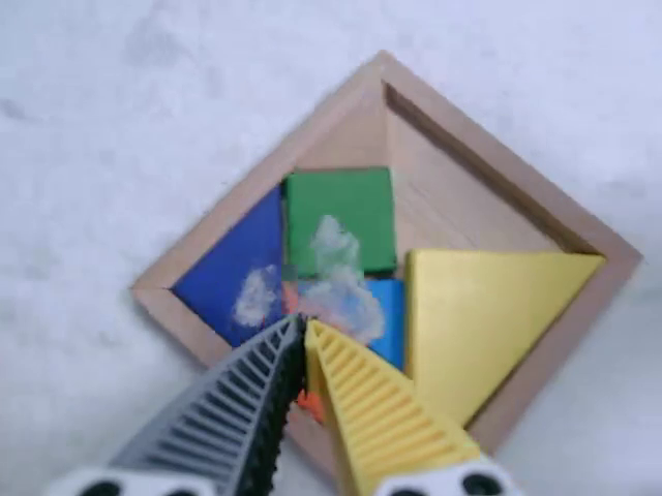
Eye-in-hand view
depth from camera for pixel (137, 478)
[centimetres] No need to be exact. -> 8 centimetres.
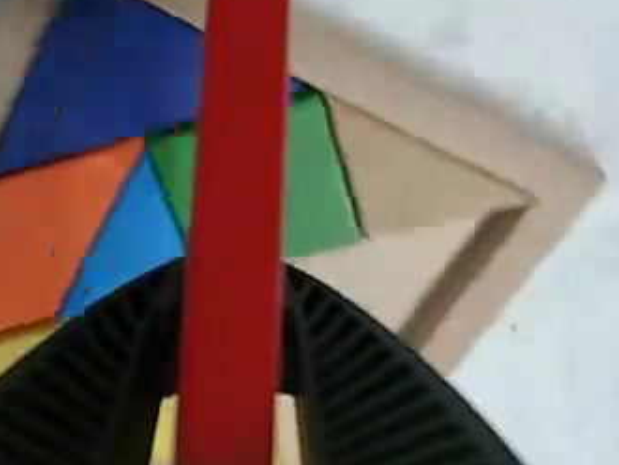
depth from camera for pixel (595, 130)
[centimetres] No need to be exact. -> 18 centimetres.
